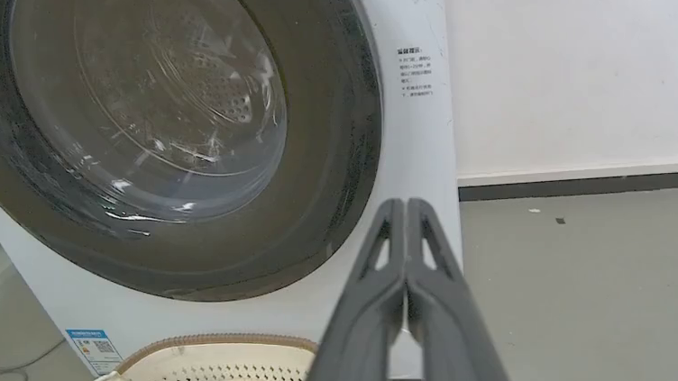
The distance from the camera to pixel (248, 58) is 47.6 centimeters.
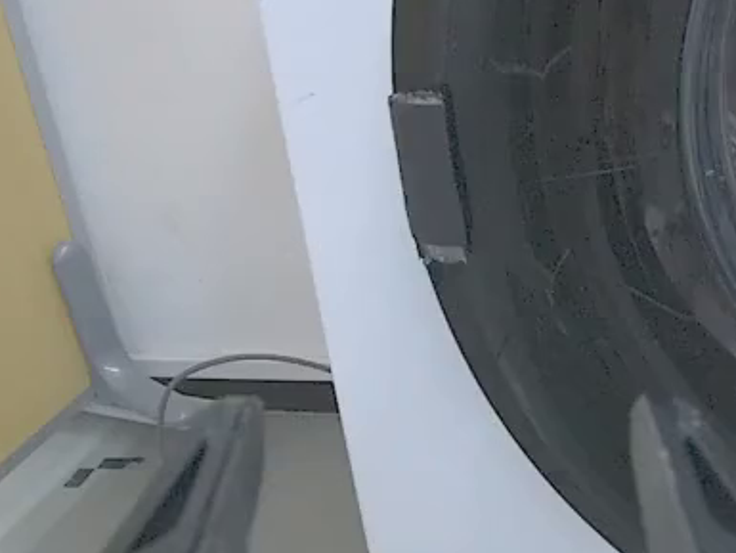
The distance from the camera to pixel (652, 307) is 35.8 centimeters.
